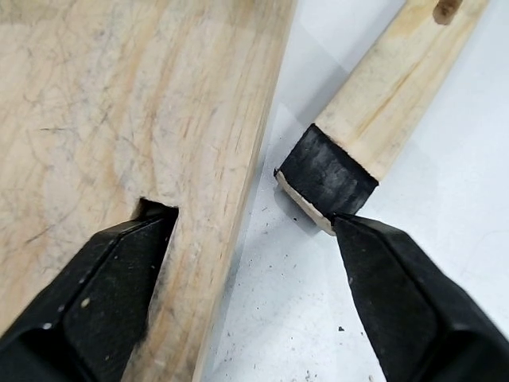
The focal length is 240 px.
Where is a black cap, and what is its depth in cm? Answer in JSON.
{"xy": [331, 179], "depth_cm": 9.6}
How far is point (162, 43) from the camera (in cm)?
10.2
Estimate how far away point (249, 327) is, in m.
0.099
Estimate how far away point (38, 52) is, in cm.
10.4
